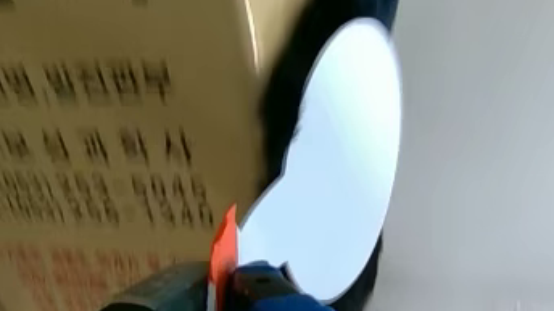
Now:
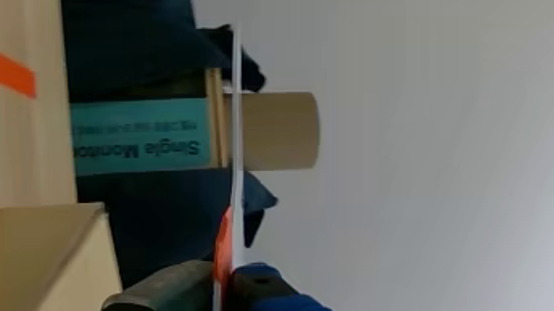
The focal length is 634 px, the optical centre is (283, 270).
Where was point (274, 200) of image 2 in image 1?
out of view
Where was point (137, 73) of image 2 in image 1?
out of view
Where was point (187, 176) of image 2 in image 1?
out of view
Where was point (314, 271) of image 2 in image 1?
[500, 38]
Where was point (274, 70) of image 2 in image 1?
out of view
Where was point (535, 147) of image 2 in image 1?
out of view
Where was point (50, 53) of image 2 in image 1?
out of view
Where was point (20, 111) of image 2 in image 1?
out of view
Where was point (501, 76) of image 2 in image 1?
out of view
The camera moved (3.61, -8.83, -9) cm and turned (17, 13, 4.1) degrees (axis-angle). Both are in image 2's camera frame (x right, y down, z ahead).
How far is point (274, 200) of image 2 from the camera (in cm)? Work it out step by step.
In image 1: out of view, so can't triangulate
Estimated depth ~ 77.9 cm
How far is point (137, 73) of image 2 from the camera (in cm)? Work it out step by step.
In image 1: out of view, so can't triangulate
Estimated depth ~ 58.0 cm
